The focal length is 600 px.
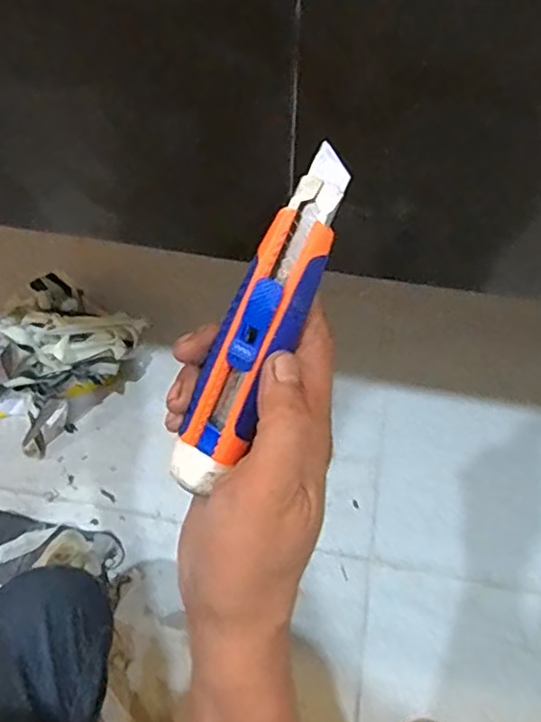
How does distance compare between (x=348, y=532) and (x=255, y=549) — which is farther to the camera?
(x=348, y=532)

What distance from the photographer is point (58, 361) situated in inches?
36.29

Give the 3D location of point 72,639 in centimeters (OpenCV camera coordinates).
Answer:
(-19.1, 26.7, 59.5)

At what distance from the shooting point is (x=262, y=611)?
24.5 cm

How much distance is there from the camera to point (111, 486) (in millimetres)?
933

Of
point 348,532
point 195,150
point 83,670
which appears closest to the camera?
point 195,150

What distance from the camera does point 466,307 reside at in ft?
3.430

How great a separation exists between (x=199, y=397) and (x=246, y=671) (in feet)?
0.376

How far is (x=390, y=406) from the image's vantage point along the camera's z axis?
96.4 cm

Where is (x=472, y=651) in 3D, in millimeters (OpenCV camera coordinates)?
(262, 376, 813)

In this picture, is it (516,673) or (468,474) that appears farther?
(468,474)

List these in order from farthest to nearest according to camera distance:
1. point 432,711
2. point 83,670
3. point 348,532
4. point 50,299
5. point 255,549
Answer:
point 50,299 > point 348,532 > point 432,711 > point 83,670 > point 255,549

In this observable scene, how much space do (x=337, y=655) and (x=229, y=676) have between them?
58.4 centimetres

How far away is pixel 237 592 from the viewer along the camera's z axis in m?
0.241

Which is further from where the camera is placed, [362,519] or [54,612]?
[362,519]

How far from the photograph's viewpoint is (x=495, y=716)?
0.787m

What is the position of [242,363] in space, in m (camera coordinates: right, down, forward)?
(-0.012, 0.001, 0.267)

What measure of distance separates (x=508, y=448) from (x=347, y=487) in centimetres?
25.8

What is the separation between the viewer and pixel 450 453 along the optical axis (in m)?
0.923

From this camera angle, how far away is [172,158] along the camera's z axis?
304 mm

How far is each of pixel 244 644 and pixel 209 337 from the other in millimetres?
129

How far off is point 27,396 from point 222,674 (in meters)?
0.808

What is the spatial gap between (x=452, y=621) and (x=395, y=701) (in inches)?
4.86
